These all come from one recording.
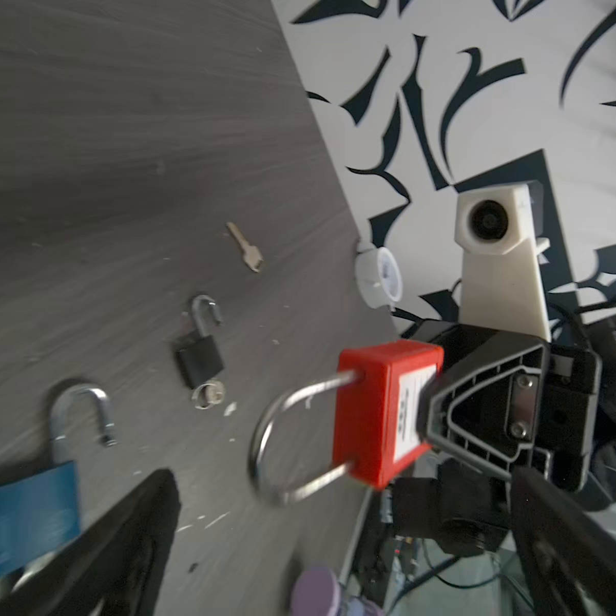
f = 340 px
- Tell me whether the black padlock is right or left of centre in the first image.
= left
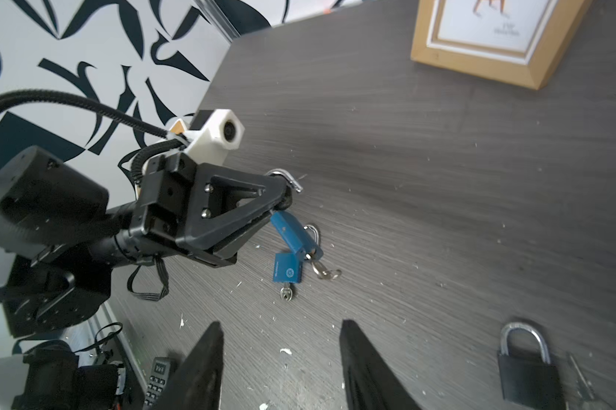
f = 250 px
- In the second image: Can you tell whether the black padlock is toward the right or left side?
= right
